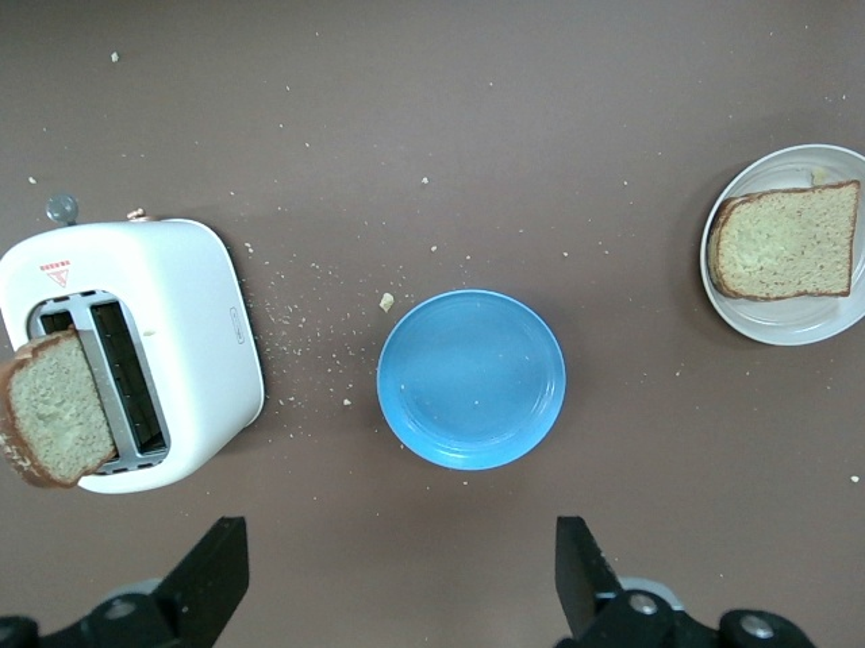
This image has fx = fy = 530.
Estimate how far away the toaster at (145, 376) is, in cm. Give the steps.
Physical size ≈ 21.5 cm
Edge pixels: (94, 223), (180, 479)
Apparent size = √((180 − 94)² + (479 − 223)²) = 270 px
Depth = focal length × physical size ÷ apparent size = 530 × 21.5 ÷ 270 = 42.2 cm
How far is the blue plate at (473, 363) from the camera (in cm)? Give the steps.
Physical size ≈ 19.7 cm
Edge pixels: (377, 380), (565, 380)
Apparent size = 565 − 377 = 188 px
Depth = focal length × physical size ÷ apparent size = 530 × 19.7 ÷ 188 = 55.5 cm
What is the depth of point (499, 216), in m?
0.537
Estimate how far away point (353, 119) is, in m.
0.522
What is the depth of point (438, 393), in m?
0.571
